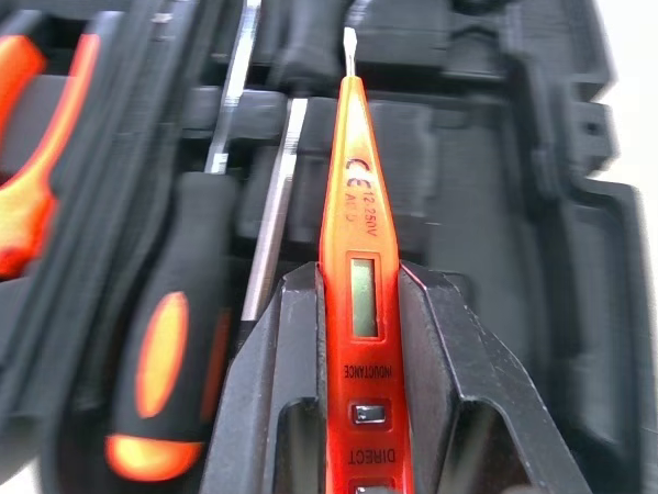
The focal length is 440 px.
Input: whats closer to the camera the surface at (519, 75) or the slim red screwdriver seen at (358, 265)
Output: The slim red screwdriver seen at (358, 265).
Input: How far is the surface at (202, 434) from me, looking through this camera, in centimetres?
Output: 10.7 centimetres.
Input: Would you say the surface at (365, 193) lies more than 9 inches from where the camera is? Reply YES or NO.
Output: NO.
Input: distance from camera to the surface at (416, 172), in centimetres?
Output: 13.1 centimetres.
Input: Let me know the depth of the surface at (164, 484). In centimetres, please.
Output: 10.5 centimetres.
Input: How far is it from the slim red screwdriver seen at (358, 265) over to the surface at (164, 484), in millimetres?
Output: 74 millimetres.
